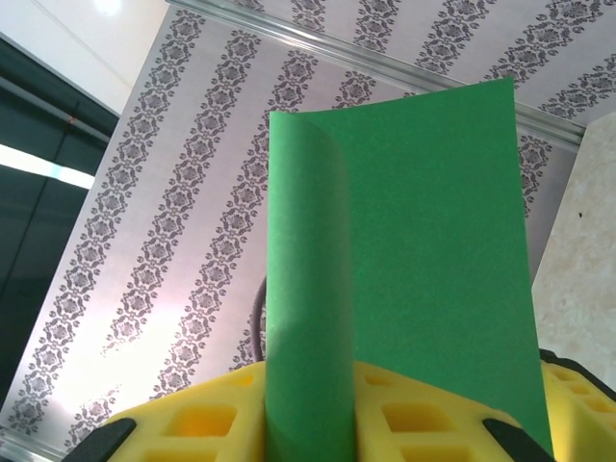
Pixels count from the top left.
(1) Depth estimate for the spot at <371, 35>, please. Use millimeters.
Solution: 752mm.
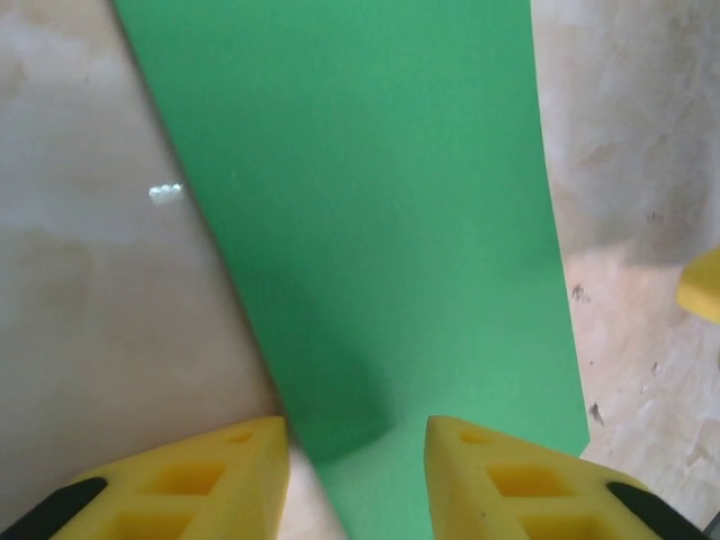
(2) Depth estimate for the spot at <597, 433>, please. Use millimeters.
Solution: 175mm.
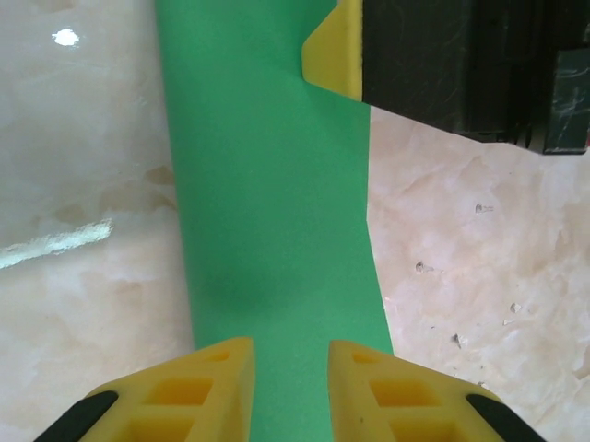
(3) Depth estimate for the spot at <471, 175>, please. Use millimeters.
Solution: 207mm.
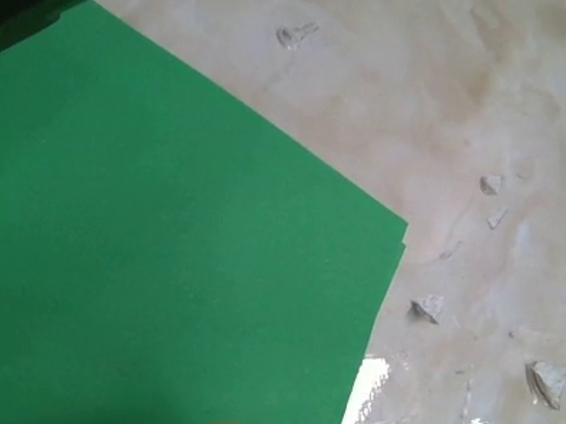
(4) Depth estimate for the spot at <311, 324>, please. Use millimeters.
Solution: 127mm.
